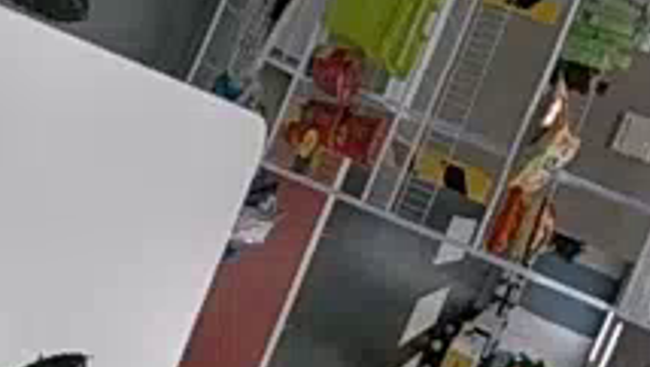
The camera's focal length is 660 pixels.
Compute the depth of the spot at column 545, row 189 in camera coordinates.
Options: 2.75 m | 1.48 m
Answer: 1.48 m
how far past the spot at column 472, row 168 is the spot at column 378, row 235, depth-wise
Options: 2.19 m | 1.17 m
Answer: 2.19 m
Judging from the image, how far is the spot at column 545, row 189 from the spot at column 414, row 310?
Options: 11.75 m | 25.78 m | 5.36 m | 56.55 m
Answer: 5.36 m
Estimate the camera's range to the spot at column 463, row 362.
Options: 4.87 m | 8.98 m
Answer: 8.98 m
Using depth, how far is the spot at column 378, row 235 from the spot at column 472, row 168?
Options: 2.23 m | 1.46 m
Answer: 2.23 m
